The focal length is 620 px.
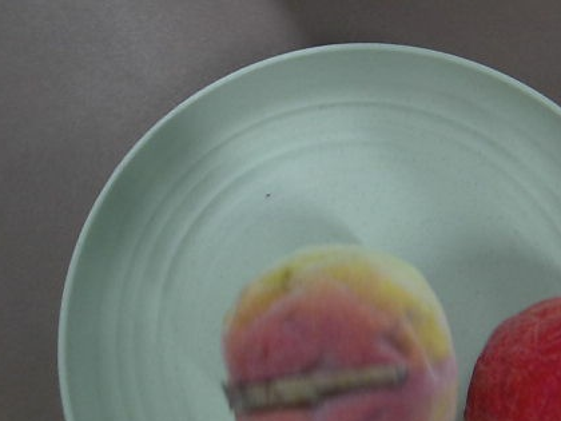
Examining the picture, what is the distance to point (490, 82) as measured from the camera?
0.249 metres

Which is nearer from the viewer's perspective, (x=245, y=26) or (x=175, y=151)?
(x=175, y=151)

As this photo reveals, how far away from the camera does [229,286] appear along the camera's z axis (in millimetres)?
248

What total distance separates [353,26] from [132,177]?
0.394 feet

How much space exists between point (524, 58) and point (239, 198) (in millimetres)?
140

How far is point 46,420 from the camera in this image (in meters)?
0.238

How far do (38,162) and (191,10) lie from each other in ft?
0.315

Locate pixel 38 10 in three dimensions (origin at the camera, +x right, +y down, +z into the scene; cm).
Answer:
(-10.9, -9.0, 27.3)

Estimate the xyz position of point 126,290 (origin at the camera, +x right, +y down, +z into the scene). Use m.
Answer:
(-0.060, 0.031, 0.238)

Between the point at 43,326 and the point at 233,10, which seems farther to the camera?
the point at 233,10

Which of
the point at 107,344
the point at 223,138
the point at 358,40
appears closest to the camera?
the point at 107,344

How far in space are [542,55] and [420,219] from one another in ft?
0.311

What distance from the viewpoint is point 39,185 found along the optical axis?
25.7 centimetres

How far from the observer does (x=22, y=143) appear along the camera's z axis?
26.1cm

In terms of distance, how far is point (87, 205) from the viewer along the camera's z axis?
25.7 cm

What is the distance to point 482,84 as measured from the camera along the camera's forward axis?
25.0cm

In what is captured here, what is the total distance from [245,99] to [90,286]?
9.6 centimetres

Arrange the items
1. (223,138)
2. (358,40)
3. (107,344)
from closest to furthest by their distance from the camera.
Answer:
1. (107,344)
2. (223,138)
3. (358,40)

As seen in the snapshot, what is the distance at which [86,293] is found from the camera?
228 mm

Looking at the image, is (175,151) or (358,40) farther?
(358,40)

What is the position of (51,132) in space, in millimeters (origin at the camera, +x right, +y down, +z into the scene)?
(-99, -34, 262)

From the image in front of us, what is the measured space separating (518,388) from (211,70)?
0.174 m

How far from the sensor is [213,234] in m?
0.250
